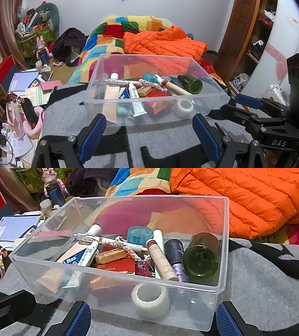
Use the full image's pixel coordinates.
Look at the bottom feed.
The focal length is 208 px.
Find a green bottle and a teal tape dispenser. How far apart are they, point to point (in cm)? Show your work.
Green bottle: pixel (202, 259), depth ≈ 21.7 cm
Teal tape dispenser: pixel (137, 234), depth ≈ 29.9 cm
Difference in the image plane ≈ 8.2 cm
Depth difference = 29.9 - 21.7 = 8.2 cm
Distance = sqrt(difference in the image plane^2 + depth difference^2) = sqrt(8.2^2 + 8.2^2) = 11.6 cm
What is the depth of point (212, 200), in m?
0.262
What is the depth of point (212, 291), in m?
0.146
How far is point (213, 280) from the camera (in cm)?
22.1
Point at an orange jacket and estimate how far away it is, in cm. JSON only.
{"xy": [249, 183], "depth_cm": 45.3}
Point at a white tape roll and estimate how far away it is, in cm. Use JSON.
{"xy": [150, 296], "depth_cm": 17.9}
